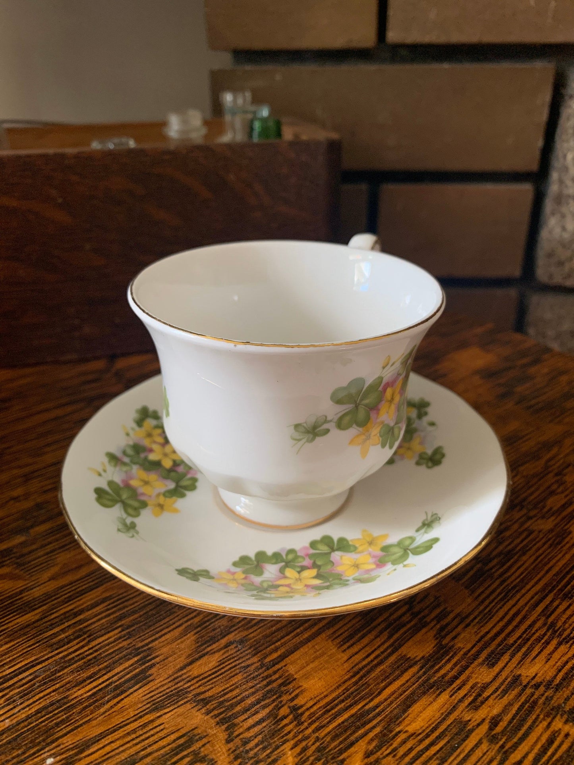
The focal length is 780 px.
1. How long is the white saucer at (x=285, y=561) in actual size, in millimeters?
140 millimeters
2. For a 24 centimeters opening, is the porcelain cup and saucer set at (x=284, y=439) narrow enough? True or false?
true
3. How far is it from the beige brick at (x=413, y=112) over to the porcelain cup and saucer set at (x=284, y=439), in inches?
10.4 inches
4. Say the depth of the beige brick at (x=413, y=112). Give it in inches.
16.8 inches
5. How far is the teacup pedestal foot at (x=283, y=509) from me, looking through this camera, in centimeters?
25.8 centimeters
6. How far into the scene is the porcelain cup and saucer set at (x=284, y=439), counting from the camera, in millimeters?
232 millimeters
